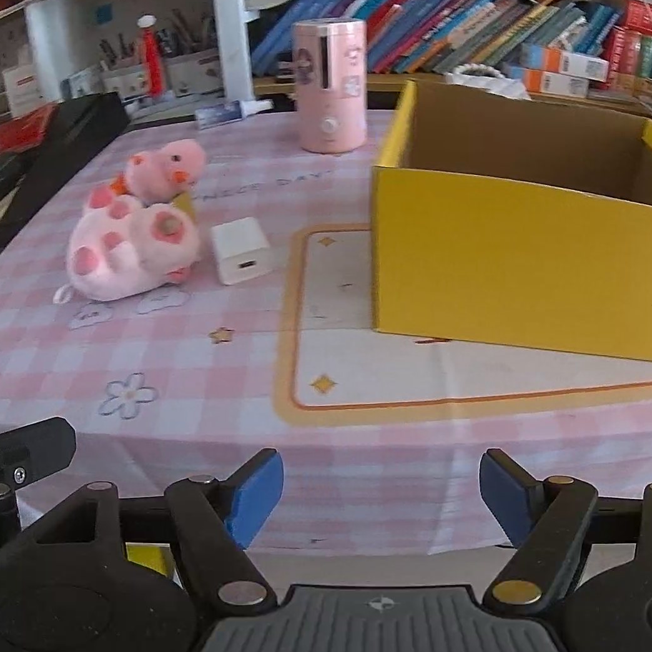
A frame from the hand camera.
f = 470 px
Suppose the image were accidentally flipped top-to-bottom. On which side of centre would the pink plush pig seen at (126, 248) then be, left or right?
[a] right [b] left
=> [b] left
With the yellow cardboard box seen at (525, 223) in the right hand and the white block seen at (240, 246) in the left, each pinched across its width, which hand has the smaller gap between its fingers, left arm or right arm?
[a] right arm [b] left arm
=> [b] left arm
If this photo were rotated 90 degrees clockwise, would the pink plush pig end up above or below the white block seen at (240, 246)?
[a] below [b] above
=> [b] above
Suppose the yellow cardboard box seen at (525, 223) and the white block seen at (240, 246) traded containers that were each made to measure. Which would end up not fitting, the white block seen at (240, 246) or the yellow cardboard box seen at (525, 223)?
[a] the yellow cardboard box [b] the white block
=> [a] the yellow cardboard box
